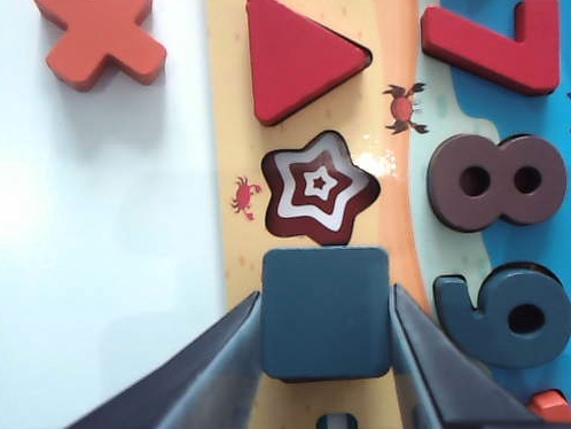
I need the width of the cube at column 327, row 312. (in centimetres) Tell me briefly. In reality, the cube at column 327, row 312 is 2.8 centimetres wide.
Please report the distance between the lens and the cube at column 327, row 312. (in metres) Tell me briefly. From the lens, the cube at column 327, row 312 is about 0.114 metres away.
